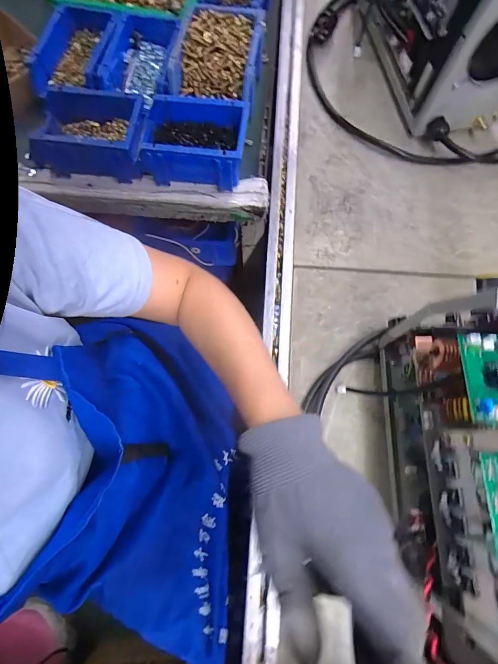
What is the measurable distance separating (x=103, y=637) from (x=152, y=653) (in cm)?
13.9

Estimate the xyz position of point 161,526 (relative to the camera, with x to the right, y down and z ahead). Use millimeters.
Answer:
(-123, 274, 479)

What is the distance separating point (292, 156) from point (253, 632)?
665 millimetres

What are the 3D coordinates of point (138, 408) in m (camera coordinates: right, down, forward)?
(-0.156, 0.108, 0.478)

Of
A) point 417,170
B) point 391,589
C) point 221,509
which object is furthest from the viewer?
point 417,170

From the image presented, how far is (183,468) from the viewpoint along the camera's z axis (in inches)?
19.53

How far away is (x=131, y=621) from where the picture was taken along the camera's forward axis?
472 millimetres

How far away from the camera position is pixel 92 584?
0.446 m

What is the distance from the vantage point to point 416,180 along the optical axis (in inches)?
21.70

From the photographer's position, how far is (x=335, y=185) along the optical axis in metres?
0.547

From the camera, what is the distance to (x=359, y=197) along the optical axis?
1.806ft

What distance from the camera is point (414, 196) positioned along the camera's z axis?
0.540m

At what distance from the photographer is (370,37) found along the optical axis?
61.0 cm

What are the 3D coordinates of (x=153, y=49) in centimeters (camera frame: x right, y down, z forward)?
(-16.0, -47.1, 56.6)

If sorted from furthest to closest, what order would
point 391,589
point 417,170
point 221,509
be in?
1. point 417,170
2. point 221,509
3. point 391,589

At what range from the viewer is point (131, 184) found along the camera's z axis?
0.525m

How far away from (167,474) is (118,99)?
544 millimetres

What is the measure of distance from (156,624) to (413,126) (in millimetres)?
861

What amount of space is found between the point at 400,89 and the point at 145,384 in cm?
64.2

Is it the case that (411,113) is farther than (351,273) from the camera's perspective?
Yes

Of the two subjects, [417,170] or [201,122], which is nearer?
[201,122]

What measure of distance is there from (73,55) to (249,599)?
2.776 feet

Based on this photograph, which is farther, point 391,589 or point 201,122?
point 201,122
